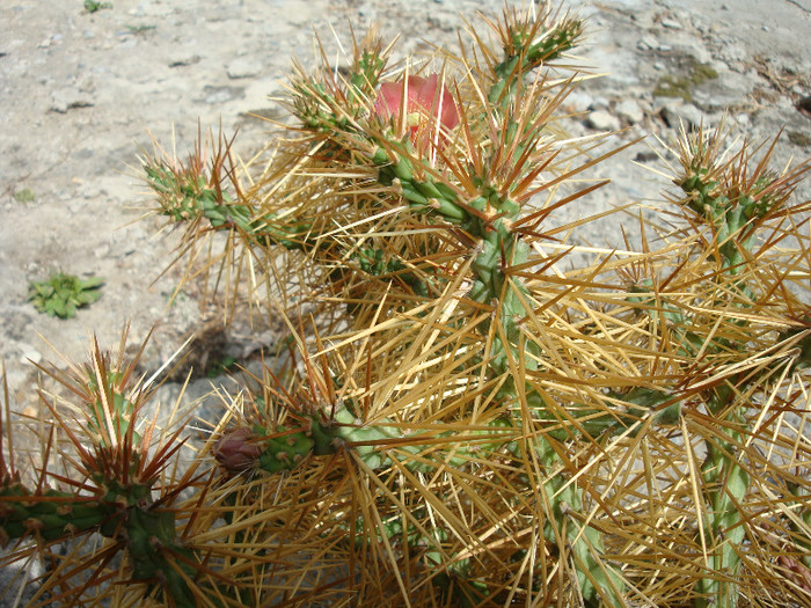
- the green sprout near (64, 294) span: 0.055 m
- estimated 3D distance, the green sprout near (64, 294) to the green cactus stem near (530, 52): 0.418 m
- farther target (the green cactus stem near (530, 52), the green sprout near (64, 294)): the green sprout
